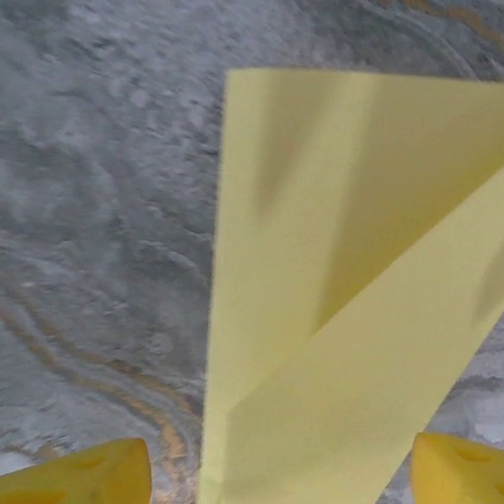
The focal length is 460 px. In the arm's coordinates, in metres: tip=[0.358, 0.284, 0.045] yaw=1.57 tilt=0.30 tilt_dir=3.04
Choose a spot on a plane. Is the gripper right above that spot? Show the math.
Plane: pixel (370, 356)
Where the gripper would land: (278, 411)
Gap right in the picture: about 0.023 m
Gap up in the picture: about 0.014 m
Picture right, in the arm's axes = (cos(yaw), sin(yaw)) = (cos(1.57), sin(1.57)) = (0.001, 1.000)
Picture up, in the arm's axes = (-sin(yaw), cos(yaw)) = (-1.000, 0.001)
Move = gap right * picture right + gap up * picture up = 0.023 * (0.001, 1.000) + 0.014 * (-1.000, 0.001) = (-0.014, 0.023) m
Target = tip + move = (0.358, 0.284) + (-0.014, 0.023) = (0.344, 0.307) m
Length of the move = sqrt((-0.014)^2 + 0.023^2) = 0.027 m
Lined up (within 0.02 m)? 0.027 >= 0.02, so no
